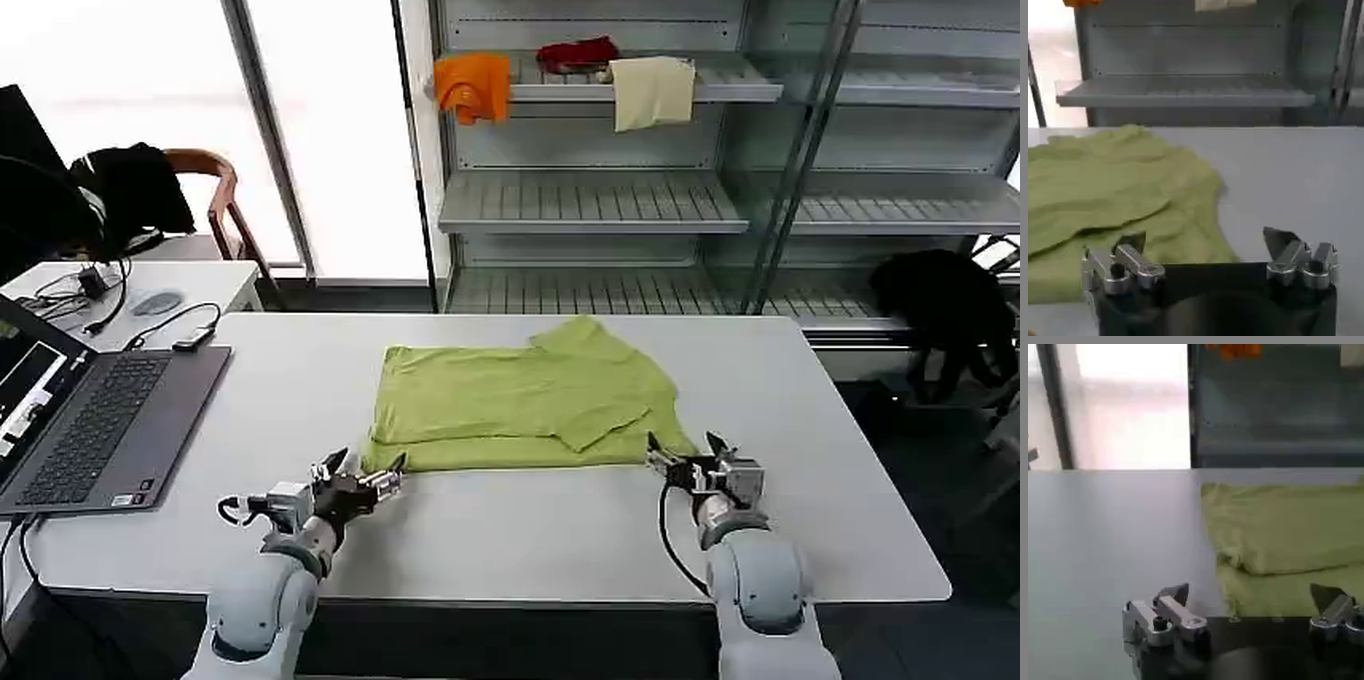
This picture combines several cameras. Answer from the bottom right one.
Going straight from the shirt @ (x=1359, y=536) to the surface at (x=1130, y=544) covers 24.1 cm.
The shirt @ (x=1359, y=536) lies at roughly 30.5 cm from the camera.
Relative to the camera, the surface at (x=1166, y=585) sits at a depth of 24.8 cm.
